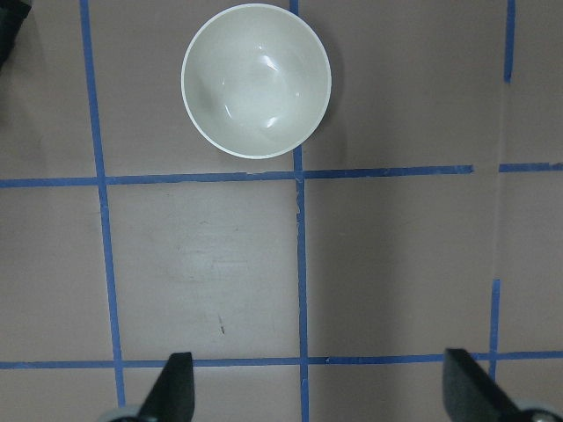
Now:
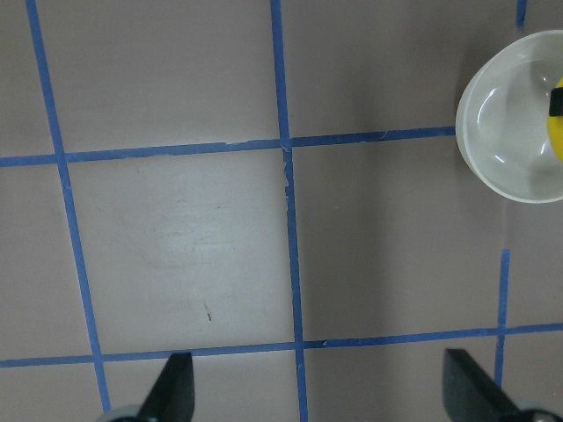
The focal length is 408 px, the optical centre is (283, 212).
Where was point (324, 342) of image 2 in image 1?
[327, 359]
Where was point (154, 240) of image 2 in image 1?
[177, 257]
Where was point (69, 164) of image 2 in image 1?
[108, 186]
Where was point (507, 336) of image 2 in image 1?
[498, 361]
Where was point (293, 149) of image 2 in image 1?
[305, 180]
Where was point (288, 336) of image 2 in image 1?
[293, 351]
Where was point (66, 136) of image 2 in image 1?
[107, 162]
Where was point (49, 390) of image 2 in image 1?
[72, 392]
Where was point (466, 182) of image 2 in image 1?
[460, 216]
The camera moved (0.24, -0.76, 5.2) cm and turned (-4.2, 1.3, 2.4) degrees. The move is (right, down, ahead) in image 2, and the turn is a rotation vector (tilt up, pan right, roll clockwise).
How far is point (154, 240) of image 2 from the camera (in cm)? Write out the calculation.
In image 1: (177, 257)
Lens distortion: small
Without the rotation = (177, 257) rotated by (4.2, -1.3, -2.4) degrees = (169, 232)
Parallax in x = 169 - 154 = 15 px
Pixels from centre = 169 - 283 = -114 px
Depth = (focal length * move right - pixels from centre * move ahead) / parallax = (408 * 0.24 - (-114) * 5.2) / 15 = (97.92 - (-592.8)) / 15 = 690.72 / 15 = 46.0 cm
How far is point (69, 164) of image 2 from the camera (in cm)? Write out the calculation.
In image 1: (108, 186)
Lens distortion: small
Without the rotation = (108, 186) rotated by (4.2, -1.3, -2.4) degrees = (94, 163)
Parallax in x = 94 - 69 = 25 px
Pixels from centre = 94 - 283 = -189 px
Depth = (focal length * move right - pixels from centre * move ahead) / parallax = (408 * 0.24 - (-189) * 5.2) / 25 = (97.92 - (-982.8)) / 25 = 1080.72 / 25 = 43.2 cm
